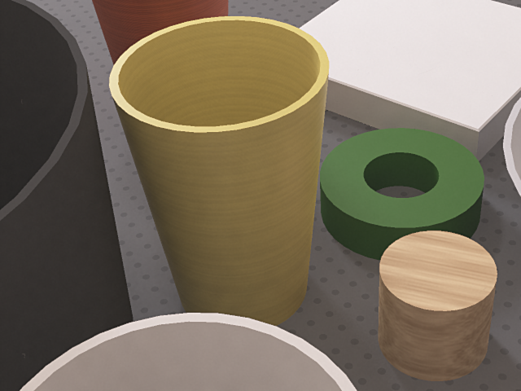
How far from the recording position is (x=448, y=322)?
0.307 meters

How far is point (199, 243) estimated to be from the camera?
31.6 centimetres

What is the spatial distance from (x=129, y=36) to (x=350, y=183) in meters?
0.120

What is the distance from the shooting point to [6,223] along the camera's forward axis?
0.766 ft

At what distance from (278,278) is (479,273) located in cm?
7.2

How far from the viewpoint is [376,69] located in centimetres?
45.5

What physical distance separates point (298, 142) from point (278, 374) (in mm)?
92

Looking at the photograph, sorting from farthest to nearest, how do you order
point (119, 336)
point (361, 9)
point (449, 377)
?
1. point (361, 9)
2. point (449, 377)
3. point (119, 336)

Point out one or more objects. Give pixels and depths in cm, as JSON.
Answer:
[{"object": "cylinder", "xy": [435, 305], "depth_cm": 30.6}]

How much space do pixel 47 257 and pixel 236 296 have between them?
0.096 meters

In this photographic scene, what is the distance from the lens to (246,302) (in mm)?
337

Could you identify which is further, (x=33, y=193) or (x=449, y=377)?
(x=449, y=377)

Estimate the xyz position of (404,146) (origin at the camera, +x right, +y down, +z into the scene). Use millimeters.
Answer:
(64, -22, 406)

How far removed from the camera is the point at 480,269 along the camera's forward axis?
318 mm

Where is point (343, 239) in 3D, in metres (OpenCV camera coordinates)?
(0.035, 0.018, 0.383)

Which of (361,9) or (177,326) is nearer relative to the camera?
(177,326)

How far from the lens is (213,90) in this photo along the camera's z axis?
34.7 cm

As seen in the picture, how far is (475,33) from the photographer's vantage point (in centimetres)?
47.6
